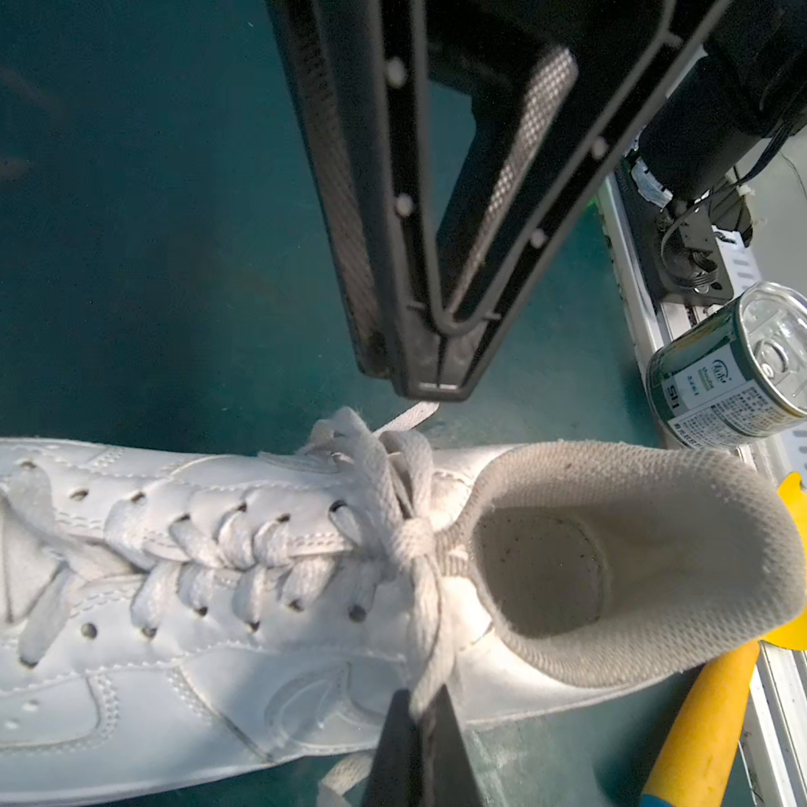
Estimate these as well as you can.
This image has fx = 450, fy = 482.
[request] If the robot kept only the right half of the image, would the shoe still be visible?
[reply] No
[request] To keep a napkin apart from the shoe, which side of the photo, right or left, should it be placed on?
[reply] Right
